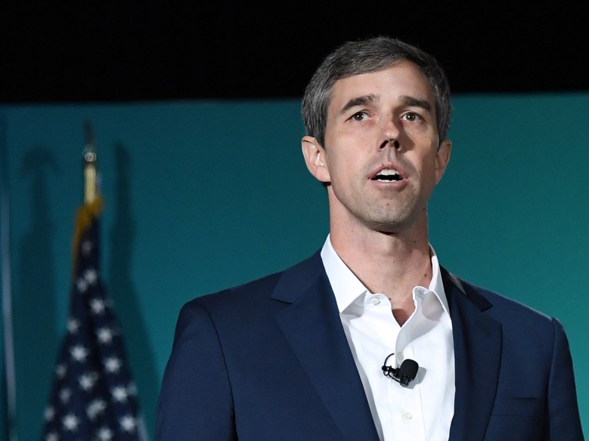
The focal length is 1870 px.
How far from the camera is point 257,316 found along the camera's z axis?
12.3 ft

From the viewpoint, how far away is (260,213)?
7.31 metres

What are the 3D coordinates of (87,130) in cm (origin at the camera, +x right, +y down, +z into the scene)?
(-79, -34, 713)

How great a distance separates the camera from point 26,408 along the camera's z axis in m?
7.00

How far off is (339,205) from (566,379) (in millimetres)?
597

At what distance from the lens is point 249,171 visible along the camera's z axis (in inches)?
288

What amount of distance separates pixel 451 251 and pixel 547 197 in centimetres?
44

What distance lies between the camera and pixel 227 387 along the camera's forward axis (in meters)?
3.54

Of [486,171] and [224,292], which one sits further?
[486,171]

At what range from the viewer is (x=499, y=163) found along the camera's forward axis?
7.38 meters

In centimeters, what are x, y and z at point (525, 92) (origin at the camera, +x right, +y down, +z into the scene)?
(93, -51, 750)

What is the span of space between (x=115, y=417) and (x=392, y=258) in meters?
3.24

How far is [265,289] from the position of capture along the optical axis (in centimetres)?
392

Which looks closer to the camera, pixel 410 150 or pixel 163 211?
pixel 410 150

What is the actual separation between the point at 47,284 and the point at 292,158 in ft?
3.56

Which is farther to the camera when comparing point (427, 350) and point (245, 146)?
point (245, 146)

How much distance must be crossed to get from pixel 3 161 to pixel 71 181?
0.27 meters

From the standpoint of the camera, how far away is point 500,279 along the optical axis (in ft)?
24.0

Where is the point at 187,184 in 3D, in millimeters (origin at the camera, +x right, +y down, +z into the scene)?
(-417, -139, 7260)

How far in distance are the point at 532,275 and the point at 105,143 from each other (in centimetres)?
174

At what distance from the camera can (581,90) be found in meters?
7.53
